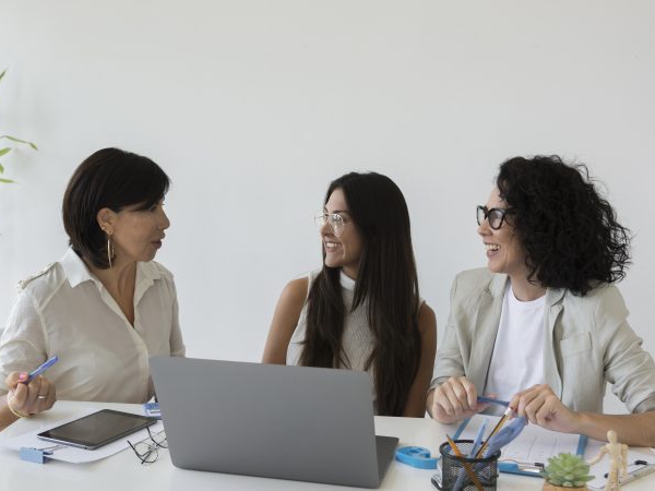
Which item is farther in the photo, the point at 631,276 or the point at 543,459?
the point at 631,276

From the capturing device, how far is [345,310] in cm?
233

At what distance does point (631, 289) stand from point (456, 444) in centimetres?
181

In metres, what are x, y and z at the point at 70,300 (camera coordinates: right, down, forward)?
(-0.71, 0.15, 2.05)

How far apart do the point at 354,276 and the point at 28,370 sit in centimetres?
99

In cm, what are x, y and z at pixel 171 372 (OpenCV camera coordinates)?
(-29, 24, 140)

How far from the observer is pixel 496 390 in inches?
78.9

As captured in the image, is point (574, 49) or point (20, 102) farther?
point (20, 102)

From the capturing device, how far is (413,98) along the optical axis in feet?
10.2

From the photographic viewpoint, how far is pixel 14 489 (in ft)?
4.51

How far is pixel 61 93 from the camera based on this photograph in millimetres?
3479

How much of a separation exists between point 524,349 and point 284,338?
0.78m

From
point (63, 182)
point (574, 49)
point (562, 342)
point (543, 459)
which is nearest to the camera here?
point (543, 459)

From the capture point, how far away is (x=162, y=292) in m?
2.30

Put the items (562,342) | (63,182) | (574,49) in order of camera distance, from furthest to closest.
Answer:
(63,182), (574,49), (562,342)

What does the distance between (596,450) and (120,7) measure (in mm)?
2816

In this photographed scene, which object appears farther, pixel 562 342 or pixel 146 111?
pixel 146 111

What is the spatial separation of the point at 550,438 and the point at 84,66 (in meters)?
2.73

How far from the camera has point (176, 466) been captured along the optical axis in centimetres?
149

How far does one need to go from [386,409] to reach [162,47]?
2.01m

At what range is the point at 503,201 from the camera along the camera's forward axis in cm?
199

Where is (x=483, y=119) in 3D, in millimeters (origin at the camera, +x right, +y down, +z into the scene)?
(638, -517, 3058)

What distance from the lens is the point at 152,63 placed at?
3.38 meters
